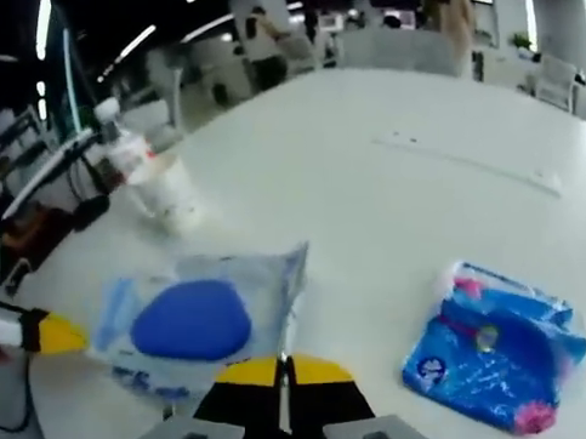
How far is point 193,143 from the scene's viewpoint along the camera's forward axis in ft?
1.73

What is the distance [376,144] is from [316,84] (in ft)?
1.62

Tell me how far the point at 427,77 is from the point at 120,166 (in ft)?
2.77

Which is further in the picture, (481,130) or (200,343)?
(481,130)

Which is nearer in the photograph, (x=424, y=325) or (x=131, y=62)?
(x=424, y=325)

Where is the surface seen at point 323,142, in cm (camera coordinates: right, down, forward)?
(4.7, -11.7, 37.8)

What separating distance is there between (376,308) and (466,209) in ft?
0.48

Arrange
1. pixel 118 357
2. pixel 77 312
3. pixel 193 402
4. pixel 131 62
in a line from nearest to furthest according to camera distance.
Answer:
pixel 193 402 → pixel 118 357 → pixel 77 312 → pixel 131 62

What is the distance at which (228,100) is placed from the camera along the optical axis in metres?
3.88

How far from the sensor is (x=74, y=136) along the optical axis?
0.36 metres

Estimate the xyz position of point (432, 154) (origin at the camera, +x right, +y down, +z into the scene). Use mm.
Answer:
(184, -88, 298)

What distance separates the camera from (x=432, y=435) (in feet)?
0.30

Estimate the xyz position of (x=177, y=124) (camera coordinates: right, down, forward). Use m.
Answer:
(-0.636, -0.551, 1.284)

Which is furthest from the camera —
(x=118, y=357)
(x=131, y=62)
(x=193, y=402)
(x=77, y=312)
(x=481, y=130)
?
(x=131, y=62)

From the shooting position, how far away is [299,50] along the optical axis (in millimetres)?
2406

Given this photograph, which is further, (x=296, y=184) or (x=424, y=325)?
(x=296, y=184)

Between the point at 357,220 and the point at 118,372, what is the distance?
25.7 cm

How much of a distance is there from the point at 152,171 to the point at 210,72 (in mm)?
4301

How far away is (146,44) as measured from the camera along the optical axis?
121.44 inches

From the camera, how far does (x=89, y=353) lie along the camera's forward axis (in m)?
0.17

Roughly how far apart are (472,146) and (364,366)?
1.112 ft

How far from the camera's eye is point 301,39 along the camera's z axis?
2.31 m

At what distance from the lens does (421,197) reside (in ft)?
0.80
